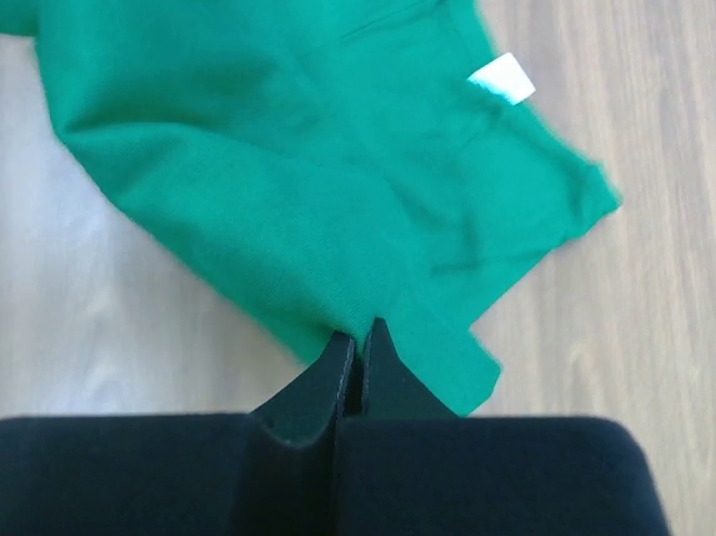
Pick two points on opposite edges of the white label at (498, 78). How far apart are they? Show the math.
True size ≈ 3.2 cm
Edges: (488, 63), (515, 104)
Size in pixels = √((515 − 488)² + (104 − 63)²) = 49 px
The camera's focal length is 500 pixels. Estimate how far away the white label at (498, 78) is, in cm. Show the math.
Distance = focal length × true size ÷ size in pixels = 500 × 3.2 ÷ 49 = 32.7 cm
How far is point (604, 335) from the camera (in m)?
0.329
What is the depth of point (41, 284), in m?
0.247
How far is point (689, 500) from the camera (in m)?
0.335
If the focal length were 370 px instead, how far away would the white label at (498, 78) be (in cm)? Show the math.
Distance = focal length × true size ÷ size in pixels = 370 × 3.2 ÷ 49 = 24.2 cm
